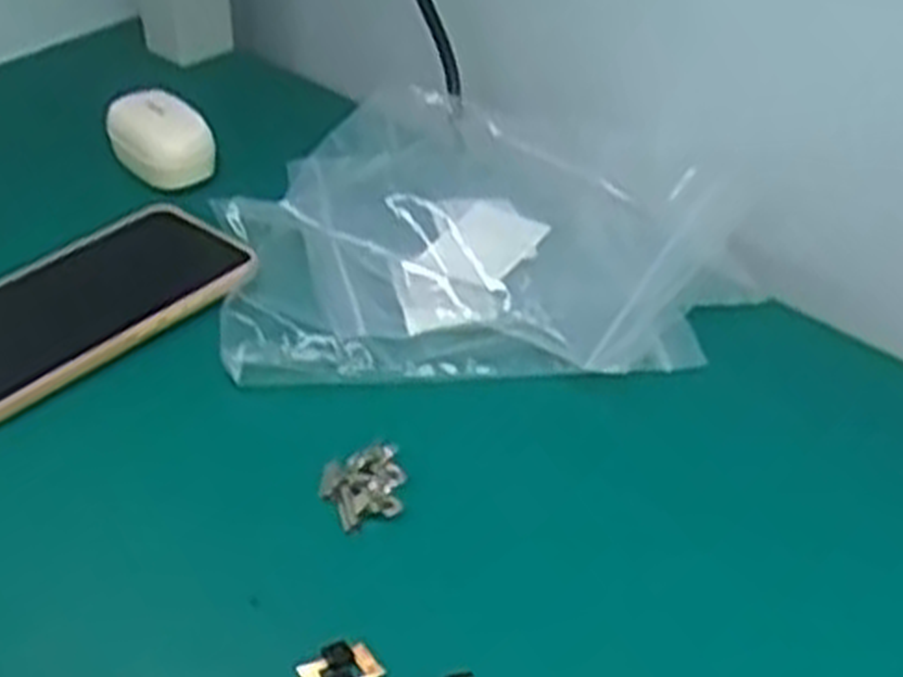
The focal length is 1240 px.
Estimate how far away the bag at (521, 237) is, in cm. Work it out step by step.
Opposite edges: (215, 216), (733, 198)
Real size ≈ 23.7 cm
Size in pixels = sqrt((733 - 215)^2 + (216 - 198)^2) = 518 px
Distance = focal length * real size / size in pixels = 1240 * 23.7 / 518 = 56.7 cm
